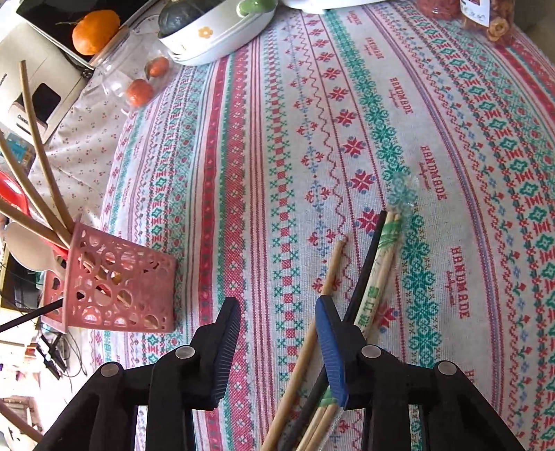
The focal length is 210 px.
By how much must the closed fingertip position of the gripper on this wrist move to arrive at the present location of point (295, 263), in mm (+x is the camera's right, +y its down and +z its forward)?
(10, -17, 36)

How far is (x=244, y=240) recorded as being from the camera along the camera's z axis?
188mm

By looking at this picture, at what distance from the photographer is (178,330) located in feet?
0.64

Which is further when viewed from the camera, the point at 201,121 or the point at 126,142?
the point at 126,142

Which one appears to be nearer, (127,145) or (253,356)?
(253,356)

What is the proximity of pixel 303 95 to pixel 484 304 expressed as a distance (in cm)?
21.2

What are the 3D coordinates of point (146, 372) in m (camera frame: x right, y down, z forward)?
(-0.043, 0.046, 0.067)

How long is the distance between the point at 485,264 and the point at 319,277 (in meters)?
0.10

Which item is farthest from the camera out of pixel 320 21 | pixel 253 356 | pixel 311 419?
pixel 320 21

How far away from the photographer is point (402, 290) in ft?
0.43

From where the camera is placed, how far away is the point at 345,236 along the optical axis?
156mm

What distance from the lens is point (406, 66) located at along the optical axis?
0.17 meters

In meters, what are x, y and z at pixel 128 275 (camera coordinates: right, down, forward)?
(-0.112, 0.031, 0.167)

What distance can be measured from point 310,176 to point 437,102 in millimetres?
118

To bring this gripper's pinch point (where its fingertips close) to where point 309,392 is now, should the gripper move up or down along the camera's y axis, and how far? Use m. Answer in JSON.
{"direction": "down", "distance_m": 0.061}

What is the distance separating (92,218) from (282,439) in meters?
0.70

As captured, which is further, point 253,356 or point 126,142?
point 126,142

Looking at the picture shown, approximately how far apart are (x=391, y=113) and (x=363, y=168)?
5.4 cm

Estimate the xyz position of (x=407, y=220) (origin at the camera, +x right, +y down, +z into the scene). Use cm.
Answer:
(7.7, -0.8, 14.1)

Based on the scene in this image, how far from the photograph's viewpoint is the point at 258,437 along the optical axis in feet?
0.45

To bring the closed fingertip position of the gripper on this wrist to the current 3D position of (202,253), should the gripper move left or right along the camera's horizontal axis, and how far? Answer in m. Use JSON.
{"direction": "left", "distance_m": 0.063}

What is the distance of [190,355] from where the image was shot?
7.4 cm

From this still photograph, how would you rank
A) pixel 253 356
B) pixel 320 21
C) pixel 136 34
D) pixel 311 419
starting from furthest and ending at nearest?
1. pixel 136 34
2. pixel 320 21
3. pixel 253 356
4. pixel 311 419

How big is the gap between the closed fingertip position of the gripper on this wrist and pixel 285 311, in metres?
0.03

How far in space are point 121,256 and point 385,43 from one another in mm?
298

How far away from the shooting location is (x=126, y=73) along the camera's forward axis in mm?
305

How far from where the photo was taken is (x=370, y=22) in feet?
0.65
